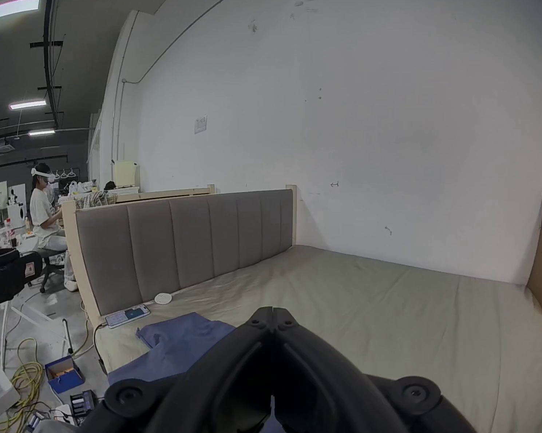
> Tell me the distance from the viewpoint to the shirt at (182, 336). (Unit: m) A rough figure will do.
0.45 m
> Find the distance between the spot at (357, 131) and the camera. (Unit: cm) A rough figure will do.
103 cm
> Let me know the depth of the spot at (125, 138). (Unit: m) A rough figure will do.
3.38 m
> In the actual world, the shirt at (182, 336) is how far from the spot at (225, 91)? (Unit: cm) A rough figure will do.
187 cm
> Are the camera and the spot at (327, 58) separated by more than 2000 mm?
nope
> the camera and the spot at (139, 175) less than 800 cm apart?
yep
